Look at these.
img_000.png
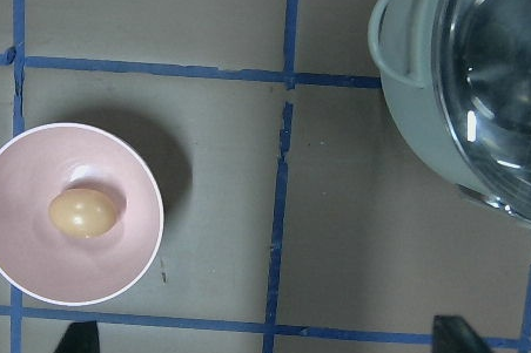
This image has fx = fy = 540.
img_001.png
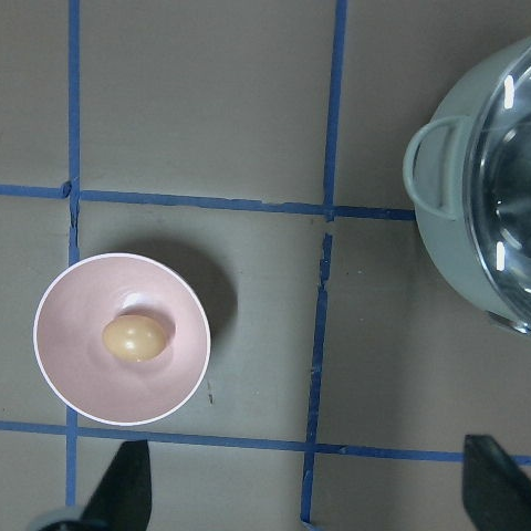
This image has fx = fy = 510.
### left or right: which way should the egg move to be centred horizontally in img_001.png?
right

